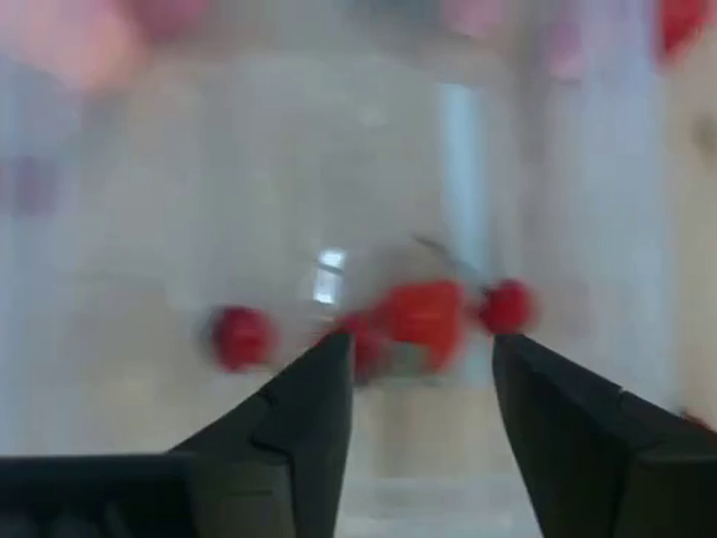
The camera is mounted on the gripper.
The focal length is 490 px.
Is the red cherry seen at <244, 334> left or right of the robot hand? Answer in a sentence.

With the gripper as reference, the red cherry seen at <244, 334> sits to the left.

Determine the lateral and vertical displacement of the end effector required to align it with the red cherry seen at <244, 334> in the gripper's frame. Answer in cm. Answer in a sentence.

The alignment correction needed for the red cherry seen at <244, 334> in gripper coordinates is 6.6 centimetres left and 3.3 centimetres down.

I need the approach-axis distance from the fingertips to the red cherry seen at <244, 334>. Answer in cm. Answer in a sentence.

Measured along the approach axis, the fingertips are short of the red cherry seen at <244, 334> by 7.0 centimetres.

